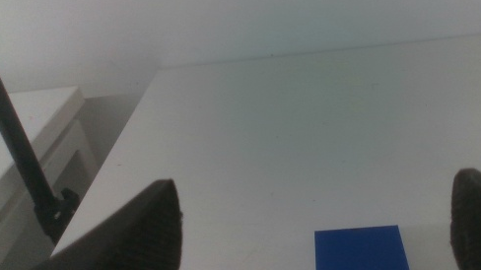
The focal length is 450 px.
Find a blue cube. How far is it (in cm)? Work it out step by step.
Position in the image: (362, 246)
Edges: (314, 247), (403, 247)
Size in the image = 403 - 314 = 89 px
Real size ≈ 5.0 cm
Depth = focal length * real size / size in the image = 450 * 5.0 / 89 = 25.3 cm
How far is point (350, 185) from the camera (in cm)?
38.3
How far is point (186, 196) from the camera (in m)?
0.393
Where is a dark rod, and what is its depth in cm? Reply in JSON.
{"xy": [20, 152], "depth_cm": 44.9}
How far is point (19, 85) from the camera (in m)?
0.648
